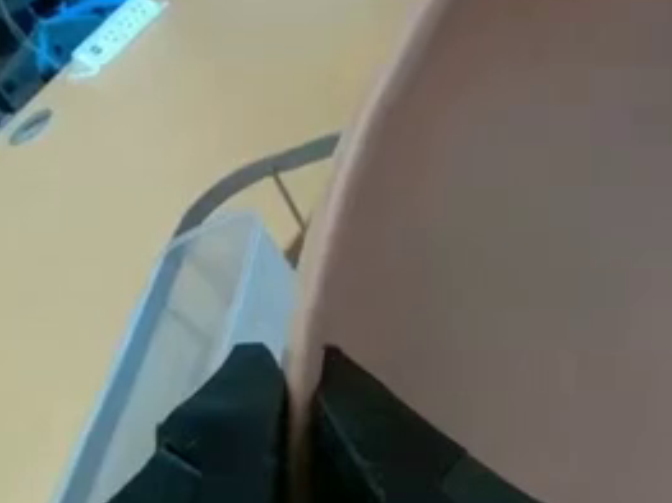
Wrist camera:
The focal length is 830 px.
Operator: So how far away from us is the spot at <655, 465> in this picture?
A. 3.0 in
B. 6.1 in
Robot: B
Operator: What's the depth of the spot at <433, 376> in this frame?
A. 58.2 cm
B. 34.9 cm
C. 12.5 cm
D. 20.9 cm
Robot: C
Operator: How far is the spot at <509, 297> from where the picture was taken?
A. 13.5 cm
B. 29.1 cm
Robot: A
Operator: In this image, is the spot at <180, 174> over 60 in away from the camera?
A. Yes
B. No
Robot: B
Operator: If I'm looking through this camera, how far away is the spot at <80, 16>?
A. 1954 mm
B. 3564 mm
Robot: B
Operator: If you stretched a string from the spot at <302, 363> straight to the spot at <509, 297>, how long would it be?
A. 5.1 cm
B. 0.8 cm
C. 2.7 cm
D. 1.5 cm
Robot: A
